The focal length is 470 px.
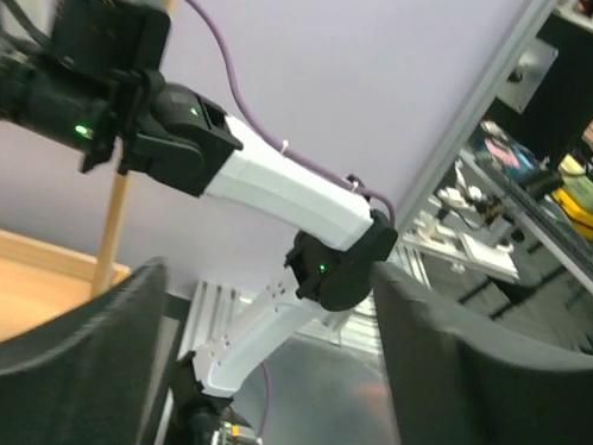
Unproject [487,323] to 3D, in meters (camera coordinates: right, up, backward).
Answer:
(0.039, -0.020, -0.095)

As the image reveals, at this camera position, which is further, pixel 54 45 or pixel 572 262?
pixel 572 262

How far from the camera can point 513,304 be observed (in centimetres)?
187.7

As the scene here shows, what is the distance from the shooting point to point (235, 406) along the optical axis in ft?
2.511

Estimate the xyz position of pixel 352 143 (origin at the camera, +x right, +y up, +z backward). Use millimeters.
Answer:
(91, 130, -766)

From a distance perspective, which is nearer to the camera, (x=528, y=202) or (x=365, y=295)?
(x=365, y=295)

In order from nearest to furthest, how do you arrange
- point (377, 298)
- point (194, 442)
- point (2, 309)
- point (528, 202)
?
point (377, 298) < point (194, 442) < point (2, 309) < point (528, 202)

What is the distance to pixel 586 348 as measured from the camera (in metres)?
2.941

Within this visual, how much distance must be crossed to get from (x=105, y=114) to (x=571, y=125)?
0.737 metres

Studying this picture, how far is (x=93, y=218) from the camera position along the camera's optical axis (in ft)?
2.825

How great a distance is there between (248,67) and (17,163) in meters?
0.449

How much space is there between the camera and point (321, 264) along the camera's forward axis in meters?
0.491

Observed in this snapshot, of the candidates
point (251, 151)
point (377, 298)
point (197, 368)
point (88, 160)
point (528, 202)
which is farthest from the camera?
point (528, 202)

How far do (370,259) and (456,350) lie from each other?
0.401 metres

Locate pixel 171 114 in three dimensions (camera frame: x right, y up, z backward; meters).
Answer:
(-0.090, 0.078, -0.333)

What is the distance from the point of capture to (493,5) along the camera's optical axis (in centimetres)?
64.3

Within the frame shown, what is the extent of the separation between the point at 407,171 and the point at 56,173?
24.09 inches

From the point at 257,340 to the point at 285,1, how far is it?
1.508 feet

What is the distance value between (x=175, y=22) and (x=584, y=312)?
11.646 feet

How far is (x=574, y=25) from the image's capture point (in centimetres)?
72.0

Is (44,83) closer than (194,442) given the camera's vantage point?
Yes

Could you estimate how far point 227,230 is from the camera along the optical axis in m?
0.879

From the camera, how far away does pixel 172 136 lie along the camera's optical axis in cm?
33.4
